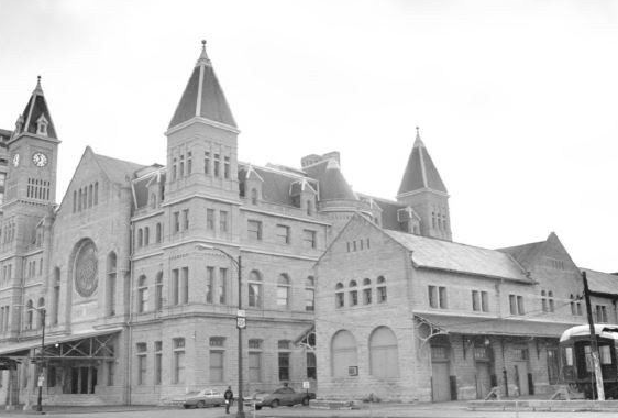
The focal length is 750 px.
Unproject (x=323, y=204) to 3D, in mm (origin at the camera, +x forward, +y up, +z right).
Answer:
(70007, 463, 1386)

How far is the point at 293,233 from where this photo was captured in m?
66.4

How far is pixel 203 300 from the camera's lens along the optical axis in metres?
57.1

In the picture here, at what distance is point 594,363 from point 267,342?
2951cm

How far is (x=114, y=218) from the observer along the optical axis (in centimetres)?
6535

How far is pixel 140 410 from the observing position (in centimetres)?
5018

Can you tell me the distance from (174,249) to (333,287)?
15230 mm

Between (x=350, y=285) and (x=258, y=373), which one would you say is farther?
(x=258, y=373)

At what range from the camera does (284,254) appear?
64.8m

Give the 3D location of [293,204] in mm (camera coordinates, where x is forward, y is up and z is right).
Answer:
(68874, 455, -1475)

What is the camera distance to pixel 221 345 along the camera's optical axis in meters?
57.8

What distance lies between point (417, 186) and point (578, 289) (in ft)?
74.5

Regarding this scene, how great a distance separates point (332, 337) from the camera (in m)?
49.8

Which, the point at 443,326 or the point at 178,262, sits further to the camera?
the point at 178,262

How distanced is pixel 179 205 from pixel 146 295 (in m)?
8.61

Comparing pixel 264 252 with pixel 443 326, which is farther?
pixel 264 252

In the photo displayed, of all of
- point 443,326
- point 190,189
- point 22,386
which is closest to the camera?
point 443,326

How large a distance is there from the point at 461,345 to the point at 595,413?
18.6m

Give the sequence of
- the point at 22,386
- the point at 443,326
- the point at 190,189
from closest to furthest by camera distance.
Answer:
1. the point at 443,326
2. the point at 190,189
3. the point at 22,386

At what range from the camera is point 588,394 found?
1587 inches

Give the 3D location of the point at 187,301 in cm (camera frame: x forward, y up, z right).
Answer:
(5717, -710, -928)

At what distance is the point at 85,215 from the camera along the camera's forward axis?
68709mm

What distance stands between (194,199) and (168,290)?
7.44 meters
